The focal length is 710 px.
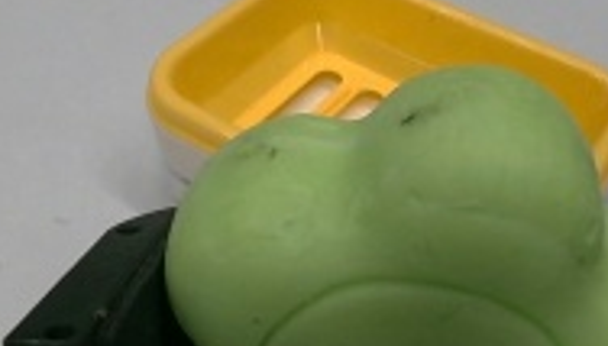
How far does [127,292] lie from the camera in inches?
2.97

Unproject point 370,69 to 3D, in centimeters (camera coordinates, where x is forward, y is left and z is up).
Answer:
(25.2, -2.4, 3.6)

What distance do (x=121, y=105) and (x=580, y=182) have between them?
213 millimetres

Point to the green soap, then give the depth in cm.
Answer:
(428, 308), 6.7 cm

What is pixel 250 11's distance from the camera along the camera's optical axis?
237 mm

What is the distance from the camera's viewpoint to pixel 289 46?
253 millimetres

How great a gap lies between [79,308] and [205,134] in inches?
5.10

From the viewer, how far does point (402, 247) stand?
65mm

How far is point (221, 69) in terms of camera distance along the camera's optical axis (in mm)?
232

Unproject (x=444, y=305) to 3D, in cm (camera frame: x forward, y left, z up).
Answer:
(6.6, -1.4, -1.3)

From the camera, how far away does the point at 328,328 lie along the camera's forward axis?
70 mm

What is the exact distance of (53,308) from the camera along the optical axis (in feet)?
0.235

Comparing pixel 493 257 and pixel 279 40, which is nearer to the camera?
pixel 493 257

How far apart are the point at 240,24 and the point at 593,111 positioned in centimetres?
11.4

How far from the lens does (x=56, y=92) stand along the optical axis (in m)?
0.263

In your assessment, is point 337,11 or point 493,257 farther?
point 337,11

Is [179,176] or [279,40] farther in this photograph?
[279,40]

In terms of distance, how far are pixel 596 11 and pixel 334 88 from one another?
124mm
